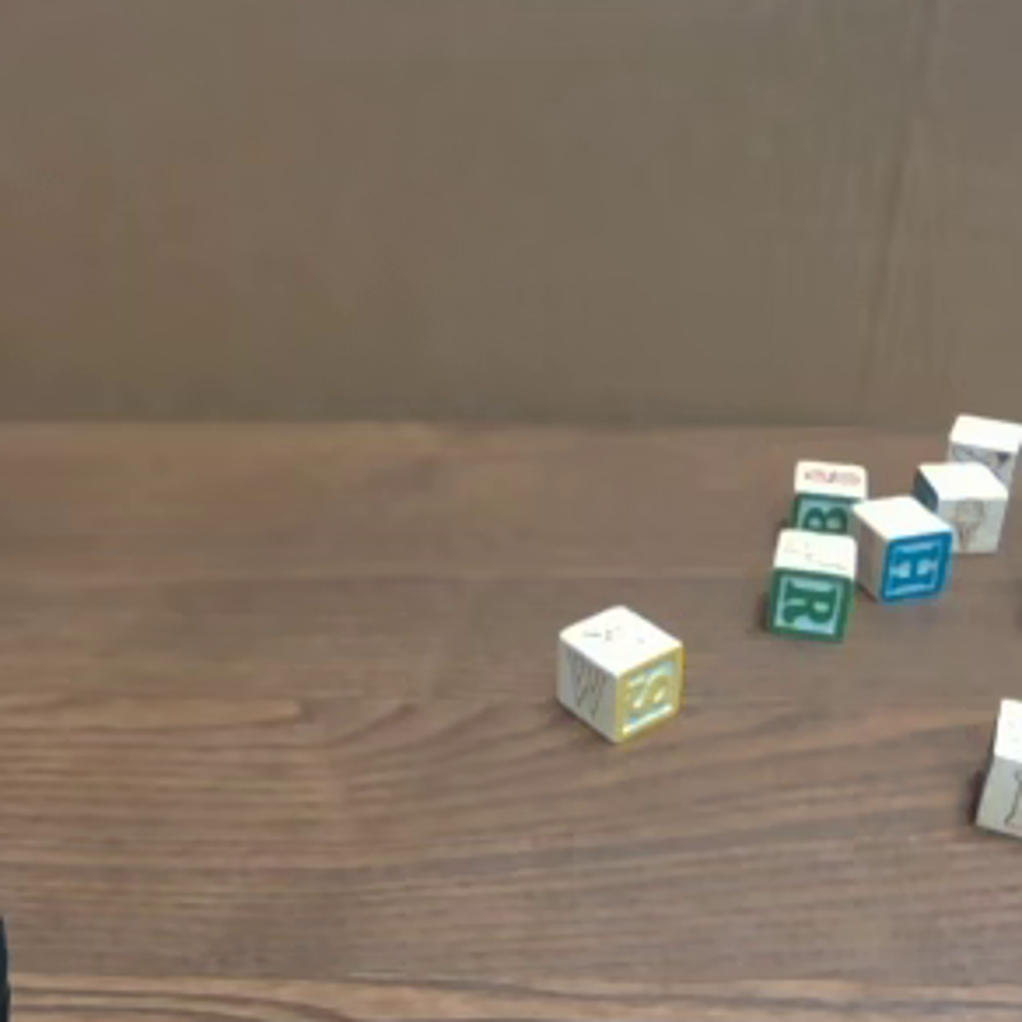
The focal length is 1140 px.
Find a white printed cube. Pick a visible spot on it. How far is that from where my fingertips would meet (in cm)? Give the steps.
Where the fingertips would meet: at (510, 976), depth ≈ 9.5 cm
White printed cube: at (614, 652), depth ≈ 38.0 cm
Forward = object depth - fingertip depth = 38.0 - 9.5 = 28.5 cm
Right of the fingertips ≈ 3.2 cm
Down from the fingertips ≈ -0.7 cm
Distance = sqrt(forward^2 + right^2 + down^2) = sqrt(28.5^2 + 3.2^2 + (-0.7)^2) = 28.7 cm
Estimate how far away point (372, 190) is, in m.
0.592
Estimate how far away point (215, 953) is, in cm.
30.8
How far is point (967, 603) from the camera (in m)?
0.462
